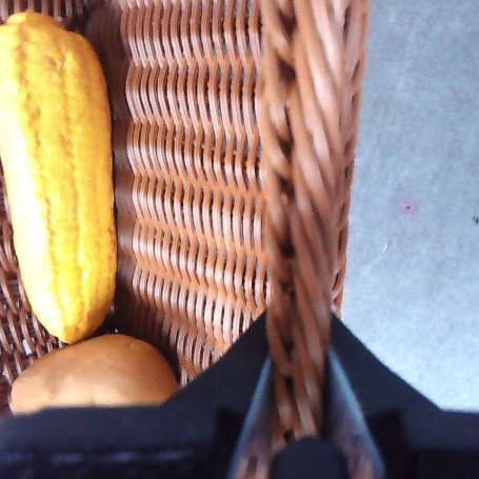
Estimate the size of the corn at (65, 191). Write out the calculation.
Real span ≈ 13.4 cm
Opposite edges: (27, 13), (94, 328)
Apparent span = √((94 - 27)² + (328 - 13)²) = 322 px
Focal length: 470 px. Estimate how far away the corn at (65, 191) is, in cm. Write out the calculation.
Distance from the camera = focal length × real span / apparent span = 470 × 13.4 / 322 = 19.6 cm
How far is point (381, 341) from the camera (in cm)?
28.9
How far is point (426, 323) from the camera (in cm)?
27.9
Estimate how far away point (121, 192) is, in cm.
21.5
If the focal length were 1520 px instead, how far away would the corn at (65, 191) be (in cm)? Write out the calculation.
Distance from the camera = focal length × real span / apparent span = 1520 × 13.4 / 322 = 63.3 cm
